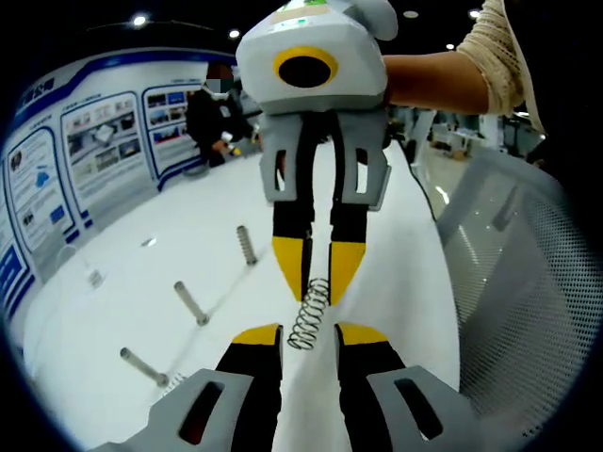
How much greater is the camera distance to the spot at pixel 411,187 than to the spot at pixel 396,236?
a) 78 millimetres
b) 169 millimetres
b
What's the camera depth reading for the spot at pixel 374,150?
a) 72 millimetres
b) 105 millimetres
b
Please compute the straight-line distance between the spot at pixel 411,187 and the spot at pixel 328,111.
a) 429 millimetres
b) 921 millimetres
a
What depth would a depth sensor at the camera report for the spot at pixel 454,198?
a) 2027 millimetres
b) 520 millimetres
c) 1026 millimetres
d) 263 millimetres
d
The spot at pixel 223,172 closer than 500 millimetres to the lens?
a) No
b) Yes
a
